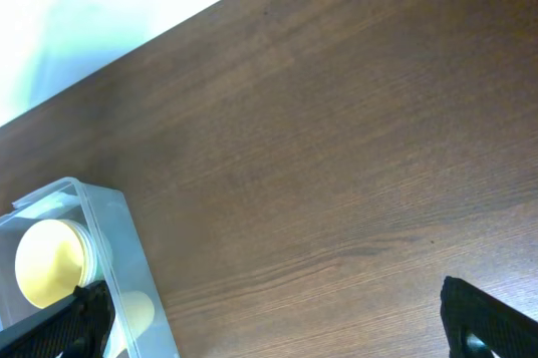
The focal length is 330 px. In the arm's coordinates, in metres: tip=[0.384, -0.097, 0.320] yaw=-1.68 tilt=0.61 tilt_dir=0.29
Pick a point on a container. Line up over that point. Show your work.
Container: at (89, 205)
Going straight down, the gripper lands at: (337, 238)
Offset right in the image ≈ -0.303 m
Offset up in the image ≈ 0.039 m
Image right, in the arm's axes = (cos(yaw), sin(yaw)) = (cos(-1.68), sin(-1.68)) = (-0.109, -0.994)
Image up, in the arm's axes = (-sin(yaw), cos(yaw)) = (0.994, -0.109)
Move = offset right × image right + offset up × image up = -0.303 × (-0.109, -0.994) + 0.039 × (0.994, -0.109) = (0.072, 0.297) m
Goal = tip + move = (0.384, -0.097) + (0.072, 0.297) = (0.456, 0.200) m
Length of the move = √(0.072² + 0.297²) = 0.306 m
Lined up before moving (within 0.02 m)? 0.306 ≥ 0.02, so no
